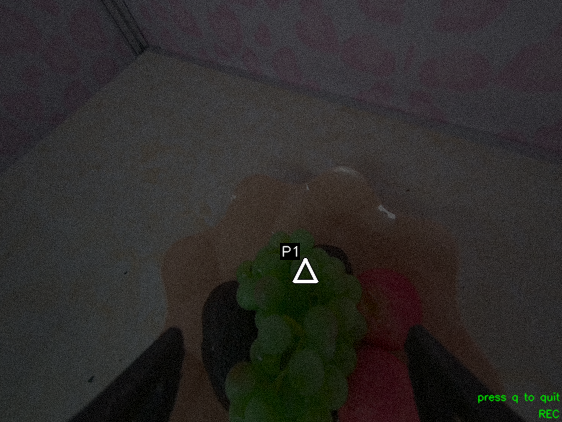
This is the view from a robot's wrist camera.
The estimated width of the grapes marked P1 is 1.8cm.
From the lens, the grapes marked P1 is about 16.2cm away.
